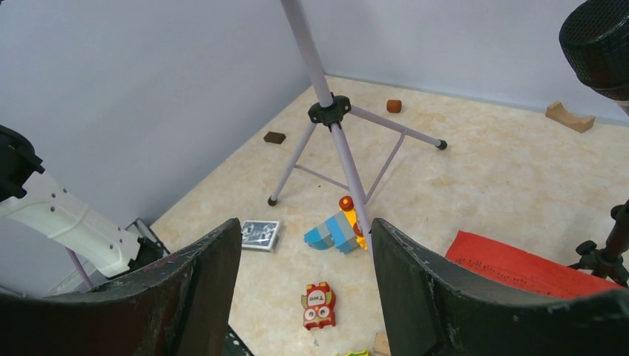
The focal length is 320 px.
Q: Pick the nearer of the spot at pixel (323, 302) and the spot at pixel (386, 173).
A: The spot at pixel (323, 302) is the nearer one.
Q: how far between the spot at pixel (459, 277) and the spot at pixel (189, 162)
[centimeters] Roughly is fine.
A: About 91 centimeters, straight-line.
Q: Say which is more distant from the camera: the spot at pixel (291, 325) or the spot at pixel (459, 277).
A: The spot at pixel (291, 325) is the farther one.
